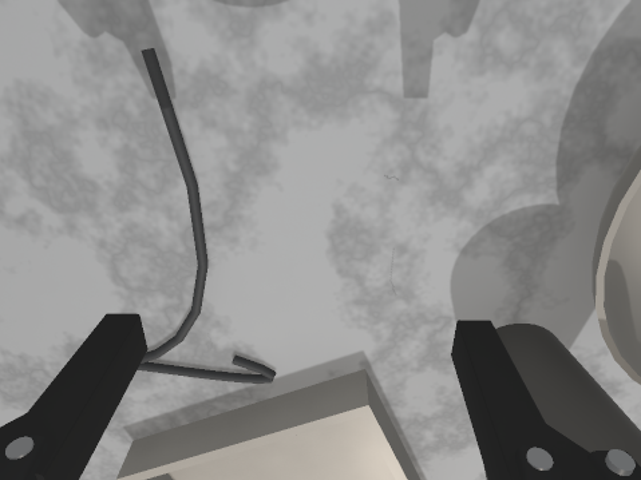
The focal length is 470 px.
Tell me whether the cup located at (577, 400) is closer to the camera than the point at (435, 379). Answer yes or no. Answer: Yes.
How far away from the viewer does the point at (185, 161) sit (centimeters)? Answer: 19.9
What's nearer the camera in this picture, the point at (173, 433) or the point at (31, 266)? Answer: point at (31, 266)
Give me the depth of the point at (216, 38). (in centimeters) Answer: 18.0
distance from the cup located at (577, 400) to the point at (173, 433) (centimeters)? Answer: 21.6
For this image, determine the depth of the point at (47, 182). (in centimeters) Answer: 20.9
How much distance separates the camera from the point at (157, 125) (centimeters)? Answer: 19.6
Estimate the true distance between the point at (31, 266) and the point at (185, 161). (in centimeters) Answer: 10.0
